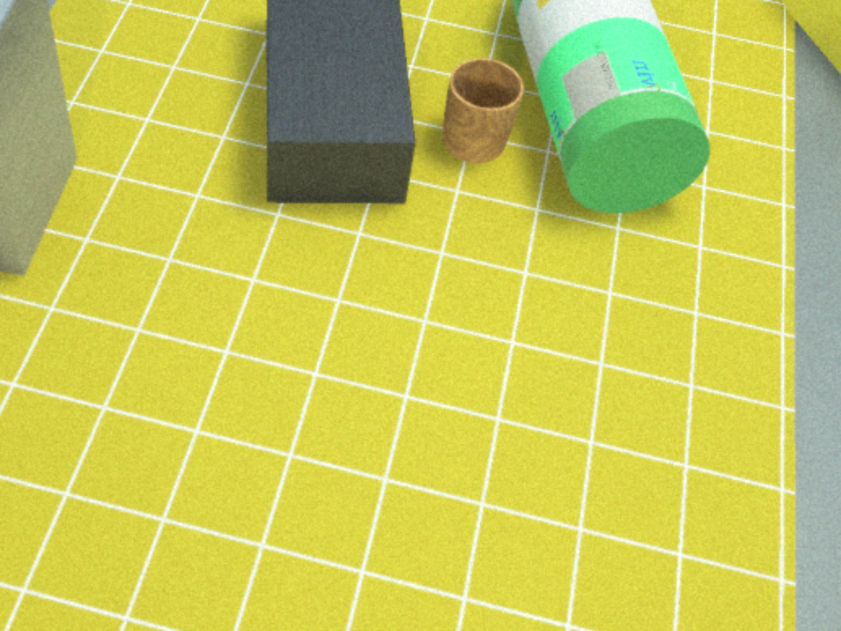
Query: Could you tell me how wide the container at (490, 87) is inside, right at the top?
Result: about 3 cm
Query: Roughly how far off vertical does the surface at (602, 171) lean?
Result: about 0°
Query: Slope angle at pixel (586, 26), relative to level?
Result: about 29°
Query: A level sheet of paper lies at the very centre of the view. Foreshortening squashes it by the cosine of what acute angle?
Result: about 35°
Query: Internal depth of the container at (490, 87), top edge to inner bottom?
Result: about 3 cm
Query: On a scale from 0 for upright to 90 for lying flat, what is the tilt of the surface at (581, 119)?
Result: about 32°
